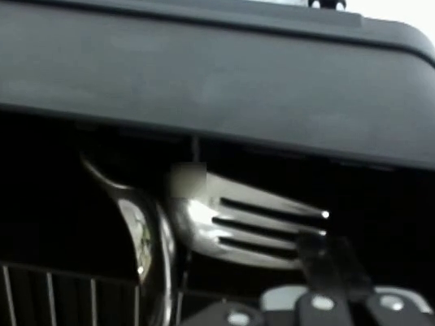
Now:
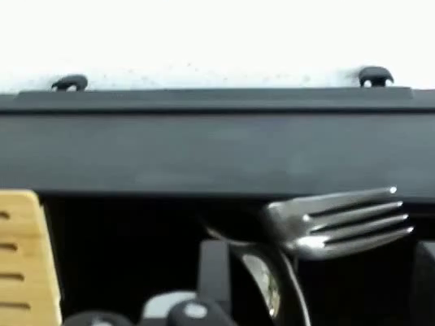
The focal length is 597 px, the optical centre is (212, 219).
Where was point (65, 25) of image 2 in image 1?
out of view
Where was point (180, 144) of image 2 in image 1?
[74, 47]
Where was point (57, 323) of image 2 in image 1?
out of view
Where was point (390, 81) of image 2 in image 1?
[342, 5]
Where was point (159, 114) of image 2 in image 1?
[63, 7]
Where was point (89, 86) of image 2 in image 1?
out of view
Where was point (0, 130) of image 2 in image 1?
out of view
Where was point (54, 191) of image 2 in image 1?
out of view
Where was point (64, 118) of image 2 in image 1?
out of view
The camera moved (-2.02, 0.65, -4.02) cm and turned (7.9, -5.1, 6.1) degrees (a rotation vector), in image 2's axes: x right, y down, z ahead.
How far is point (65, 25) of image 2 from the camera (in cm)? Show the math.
In image 1: out of view, so can't triangulate
Depth by eye ~ 38.1 cm
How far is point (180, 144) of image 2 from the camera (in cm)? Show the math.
In image 1: (74, 47)
Lens distortion: small
Without the rotation = (74, 47) rotated by (-7.9, 5.1, -6.1) degrees = (120, 147)
Parallax in x = 120 - 180 = -60 px
Pixels from centre = 120 - 212 = -92 px
Depth = (focal length * move right - pixels from centre * move ahead) / parallax = (597 * (-2.02) - (-92) * (-4.02)) / (-60) = (-1205.94 - 369.84) / (-60) = -1575.78 / (-60) = 26.3 cm
